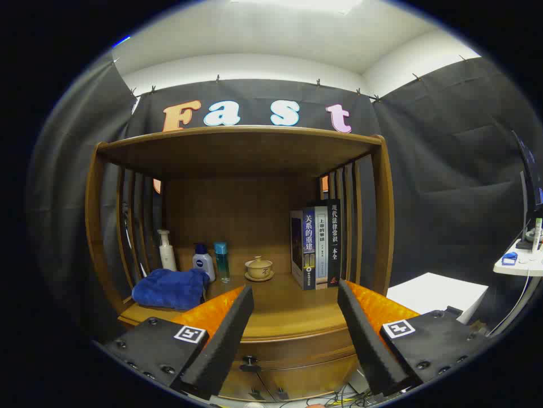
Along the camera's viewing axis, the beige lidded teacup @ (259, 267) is 0.462 m out.
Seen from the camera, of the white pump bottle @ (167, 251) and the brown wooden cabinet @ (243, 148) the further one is the white pump bottle.
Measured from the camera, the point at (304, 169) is 0.471 m away.
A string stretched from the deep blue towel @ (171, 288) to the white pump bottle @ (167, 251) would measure 0.168 m.
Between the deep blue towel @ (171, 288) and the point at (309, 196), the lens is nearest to the deep blue towel @ (171, 288).
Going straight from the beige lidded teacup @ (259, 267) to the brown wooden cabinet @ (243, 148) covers 0.337 m.
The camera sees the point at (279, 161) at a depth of 0.403 m.
